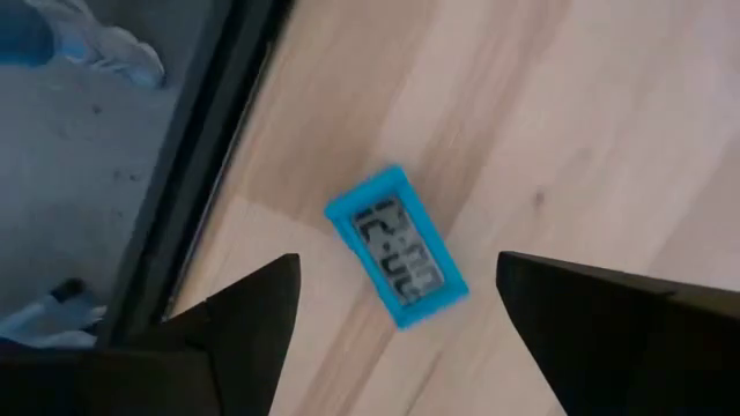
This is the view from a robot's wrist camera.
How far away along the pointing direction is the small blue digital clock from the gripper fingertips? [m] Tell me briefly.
About 0.042 m, forward only.
